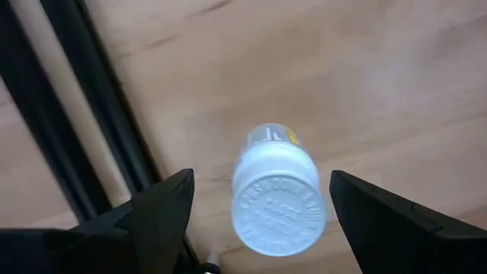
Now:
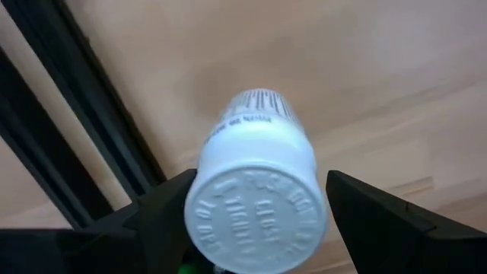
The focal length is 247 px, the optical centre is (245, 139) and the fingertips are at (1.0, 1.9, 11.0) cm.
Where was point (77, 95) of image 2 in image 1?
[107, 121]
